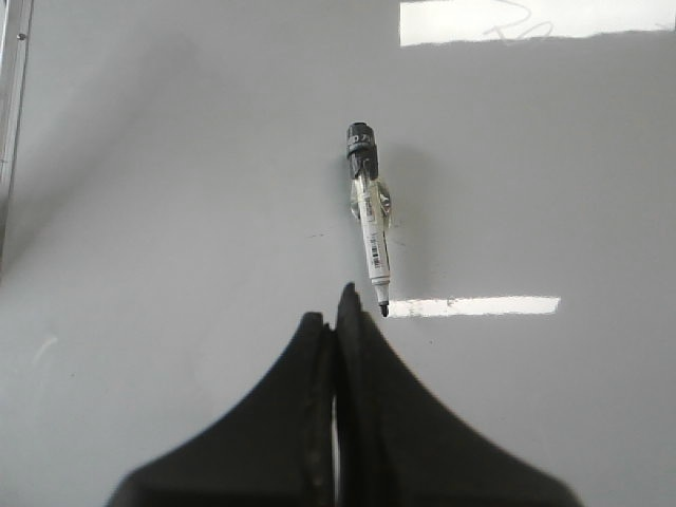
The camera depth at the marker at x=370, y=232 is 0.348 metres.
The distance between the lens and the spot at x=90, y=93 is 0.409 metres.
Measured from the camera, the spot at x=558, y=177 is 0.378 metres away.
From the lens, the spot at x=585, y=162 is about 0.380 metres away.
Between the spot at x=282, y=386 and the spot at x=139, y=268, the one more in the foreground is the spot at x=282, y=386.
The depth of the spot at x=324, y=453 is 0.073 metres.
